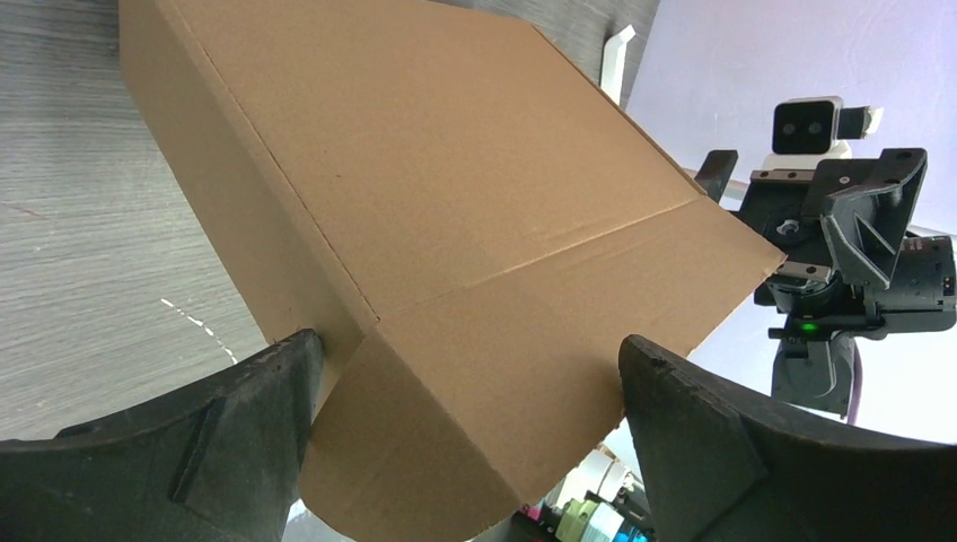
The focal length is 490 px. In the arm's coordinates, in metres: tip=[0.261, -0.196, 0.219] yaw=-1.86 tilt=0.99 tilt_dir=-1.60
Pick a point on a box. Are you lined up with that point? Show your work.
Box: at (449, 217)
Spot straight below the gripper: (470, 332)
Offset right in the picture: about 0.026 m (measured parallel to the ground, though from here the point appears left of the landing spot)
Offset up in the picture: about 0.019 m
Picture right, in the arm's axes = (cos(yaw), sin(yaw)) = (cos(-1.86), sin(-1.86)) = (-0.285, -0.958)
Picture up, in the arm's axes = (-sin(yaw), cos(yaw)) = (0.958, -0.285)
Move = offset right * picture right + offset up * picture up = 0.026 * (-0.285, -0.958) + 0.019 * (0.958, -0.285) = (0.011, -0.030) m
New position = tip + move = (0.261, -0.196) + (0.011, -0.030) = (0.272, -0.226) m
Length of the move = sqrt(0.011^2 + (-0.030)^2) = 0.032 m
Lined up (within 0.02 m)? 0.032 >= 0.02, so no
